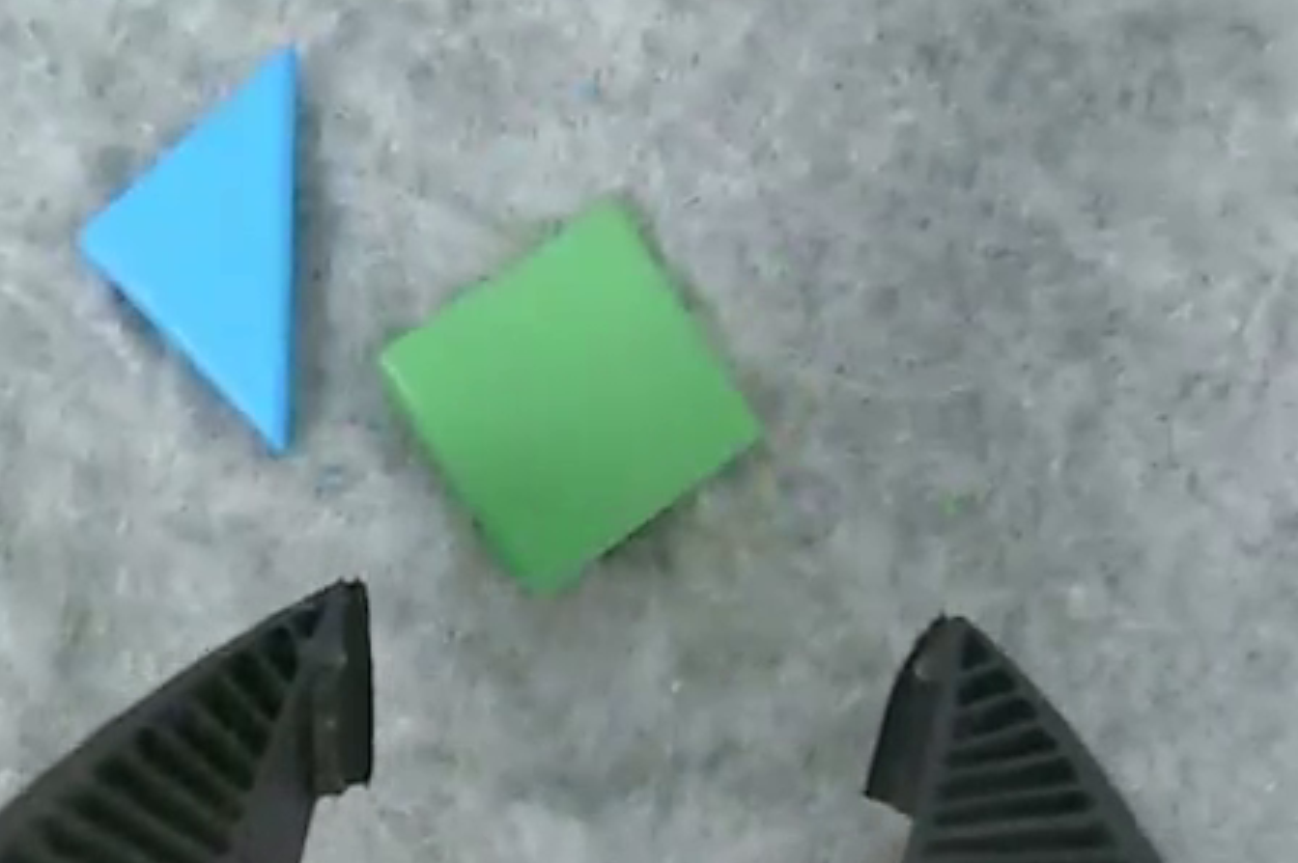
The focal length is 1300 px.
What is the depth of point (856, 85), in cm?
17.2
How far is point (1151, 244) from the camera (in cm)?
17.8
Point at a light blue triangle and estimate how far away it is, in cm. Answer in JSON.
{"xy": [224, 262], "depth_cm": 15.2}
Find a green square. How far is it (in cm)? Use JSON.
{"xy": [572, 392], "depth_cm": 15.7}
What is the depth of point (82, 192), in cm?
15.7
